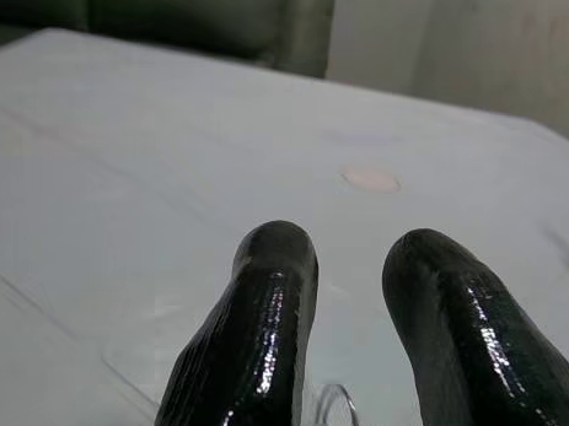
<question>Judging from the image, how far is point (9, 356) from point (385, 161) in cm? Digits only.</question>
<answer>36.1</answer>
<question>Guess how far point (450, 123) is from the lens. Use cm. Digits only.</question>
<answer>72.2</answer>
<question>how far away is point (246, 158) from the camera in this shot
Use cm. Digits only.</question>
<answer>41.4</answer>
<question>Which is the more distant of point (205, 226) and point (1, 354)?</question>
<answer>point (205, 226)</answer>
<question>whats closer to the camera point (385, 161) or point (9, 356)</question>
<answer>point (9, 356)</answer>
<question>How far back from the lens is point (568, 296) in cm? Digits only.</question>
<answer>30.7</answer>
